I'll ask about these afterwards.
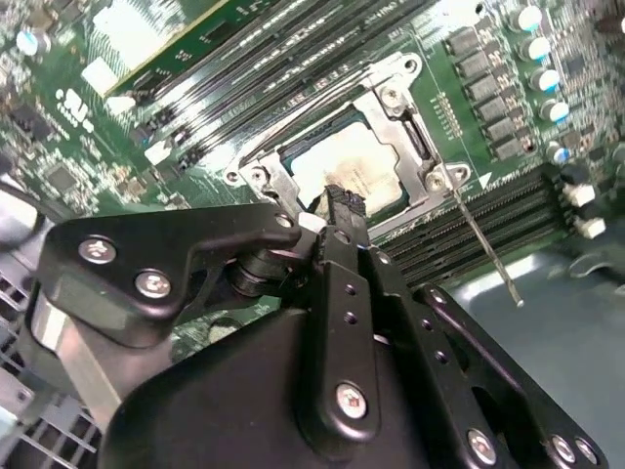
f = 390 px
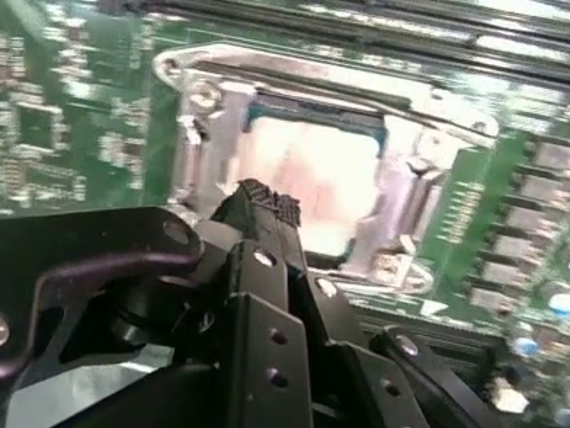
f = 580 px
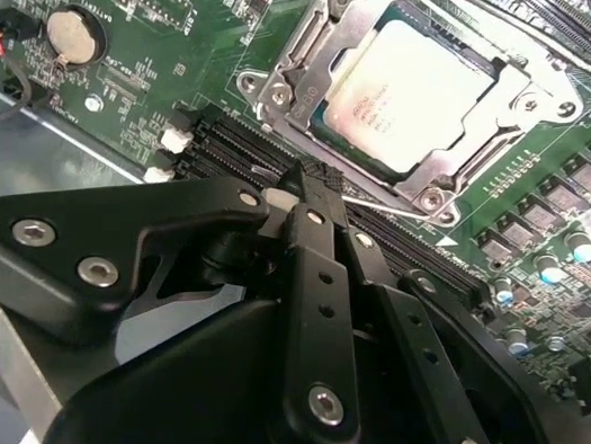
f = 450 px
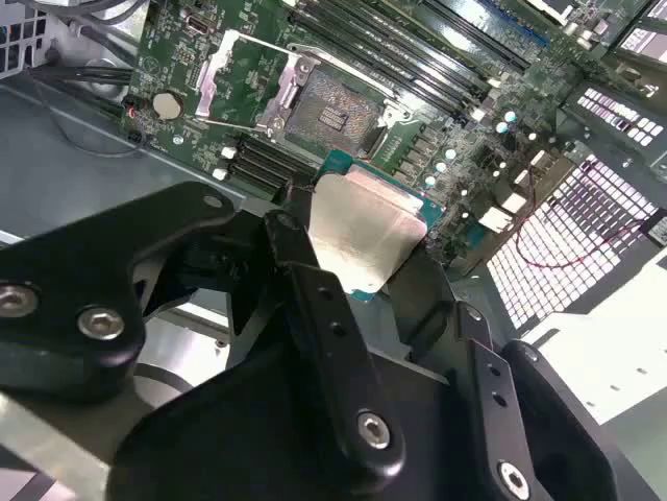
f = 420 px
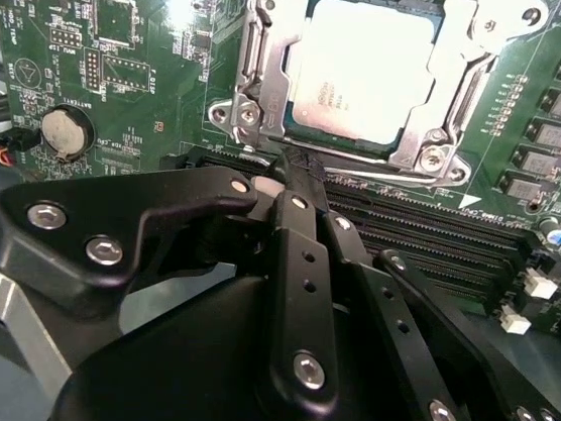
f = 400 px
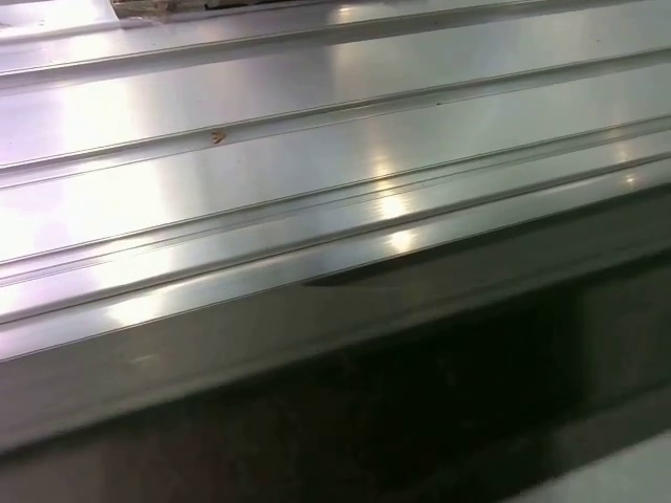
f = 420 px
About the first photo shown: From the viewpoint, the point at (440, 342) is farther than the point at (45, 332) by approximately 0.8 in.
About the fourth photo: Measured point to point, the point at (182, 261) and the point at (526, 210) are 11.5 in apart.
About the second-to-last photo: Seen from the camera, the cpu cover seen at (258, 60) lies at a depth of 5.4 in.
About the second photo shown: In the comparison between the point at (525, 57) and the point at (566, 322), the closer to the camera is the point at (525, 57).
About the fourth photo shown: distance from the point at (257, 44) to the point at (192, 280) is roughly 9.3 in
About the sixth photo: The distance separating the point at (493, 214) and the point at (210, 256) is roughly 6.0 in.
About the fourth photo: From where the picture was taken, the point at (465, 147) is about 12.7 in away.
